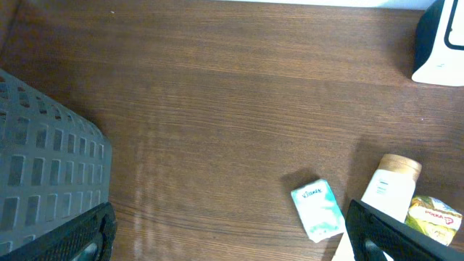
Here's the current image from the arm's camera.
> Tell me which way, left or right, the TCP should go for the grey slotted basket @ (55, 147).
left
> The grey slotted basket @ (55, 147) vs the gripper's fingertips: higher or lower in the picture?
Higher.
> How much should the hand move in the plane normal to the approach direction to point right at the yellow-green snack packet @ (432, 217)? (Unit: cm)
right: 26.7, down: 16.8
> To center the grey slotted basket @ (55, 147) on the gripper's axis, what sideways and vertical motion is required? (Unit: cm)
left: 19.7, down: 5.8
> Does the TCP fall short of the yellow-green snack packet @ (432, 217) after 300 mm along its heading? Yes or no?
No.
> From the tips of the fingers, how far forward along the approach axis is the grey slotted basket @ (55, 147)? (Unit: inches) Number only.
6.0
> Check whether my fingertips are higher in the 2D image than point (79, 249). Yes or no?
Yes.
